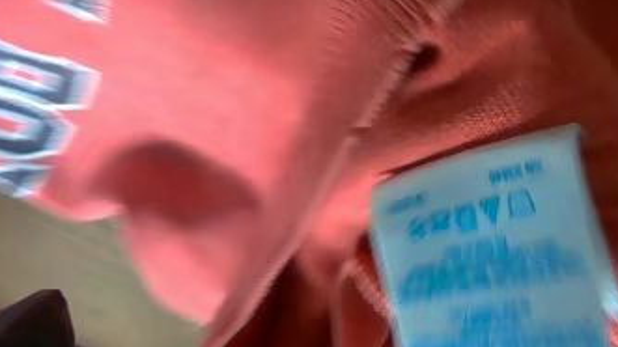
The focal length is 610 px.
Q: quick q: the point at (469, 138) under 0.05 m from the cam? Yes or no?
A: No.
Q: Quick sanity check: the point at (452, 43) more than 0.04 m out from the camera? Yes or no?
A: Yes.
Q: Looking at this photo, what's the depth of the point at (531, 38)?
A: 0.090 m.
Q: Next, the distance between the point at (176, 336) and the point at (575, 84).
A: 0.270 m.
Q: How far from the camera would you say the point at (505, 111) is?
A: 0.091 m.
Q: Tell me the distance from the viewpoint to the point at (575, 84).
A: 0.089 m.
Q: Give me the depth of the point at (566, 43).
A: 0.090 m.
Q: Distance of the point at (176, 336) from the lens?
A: 0.318 m.
